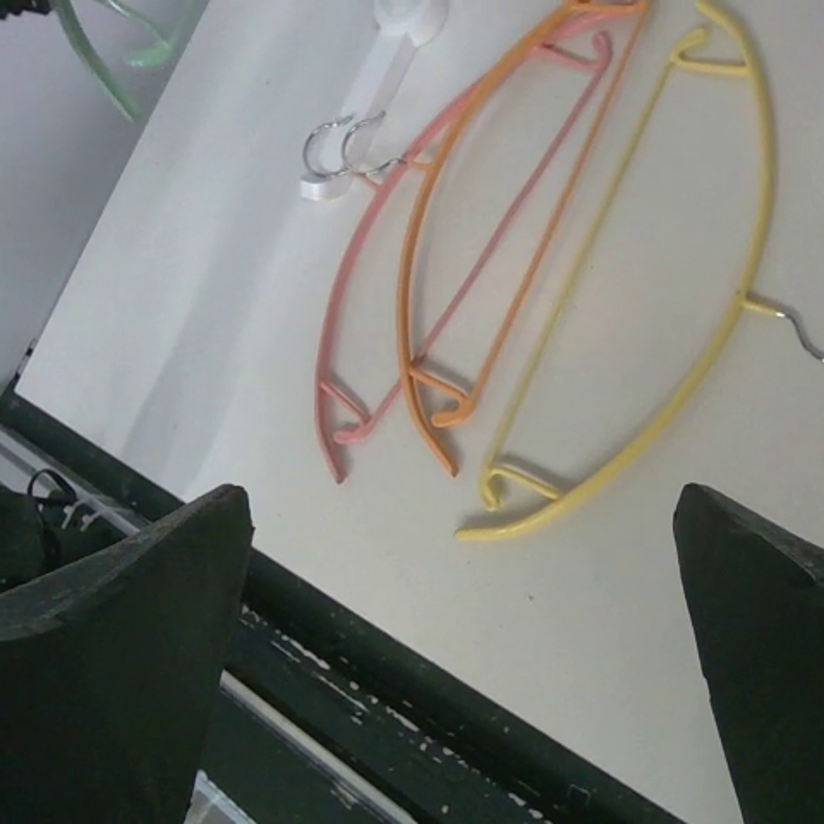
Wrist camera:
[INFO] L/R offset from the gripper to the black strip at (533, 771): right by 0.04 metres
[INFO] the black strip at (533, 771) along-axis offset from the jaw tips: 0.03 metres
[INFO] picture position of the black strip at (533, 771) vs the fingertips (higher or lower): lower
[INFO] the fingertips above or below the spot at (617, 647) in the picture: above
